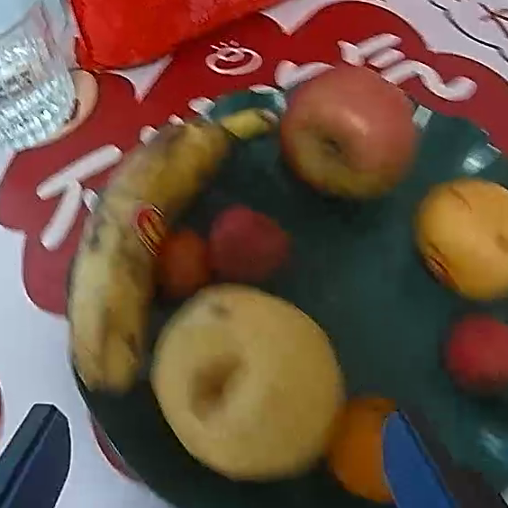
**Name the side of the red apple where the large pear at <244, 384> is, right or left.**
left

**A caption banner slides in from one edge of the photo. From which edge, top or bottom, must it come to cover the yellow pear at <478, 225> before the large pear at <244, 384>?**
top

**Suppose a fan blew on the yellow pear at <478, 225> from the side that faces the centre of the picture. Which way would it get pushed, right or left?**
right

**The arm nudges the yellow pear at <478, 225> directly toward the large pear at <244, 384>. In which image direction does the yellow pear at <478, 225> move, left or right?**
left

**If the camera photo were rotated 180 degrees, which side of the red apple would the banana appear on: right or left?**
right

